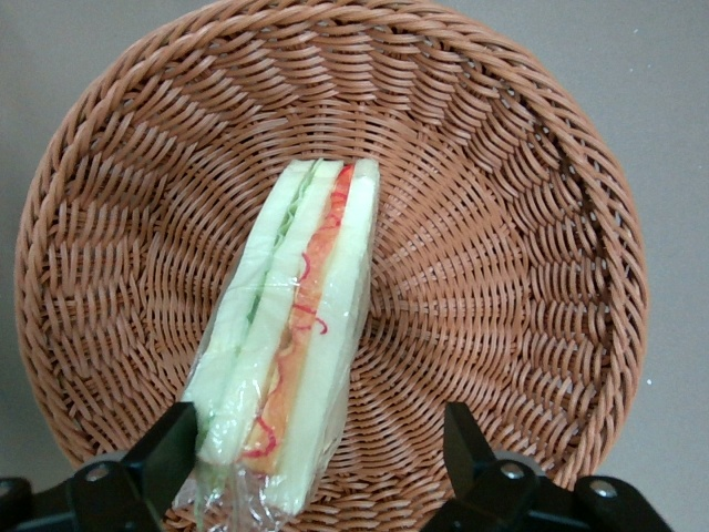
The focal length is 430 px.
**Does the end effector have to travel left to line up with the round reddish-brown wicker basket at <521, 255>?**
no

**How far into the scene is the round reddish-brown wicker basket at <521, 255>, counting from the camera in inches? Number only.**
9.0

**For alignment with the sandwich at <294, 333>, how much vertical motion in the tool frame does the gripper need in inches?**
1.2 up

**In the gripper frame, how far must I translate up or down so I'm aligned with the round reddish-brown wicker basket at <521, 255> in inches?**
1.9 up

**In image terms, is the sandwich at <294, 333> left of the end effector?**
yes

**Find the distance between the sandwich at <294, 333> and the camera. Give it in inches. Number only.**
6.1

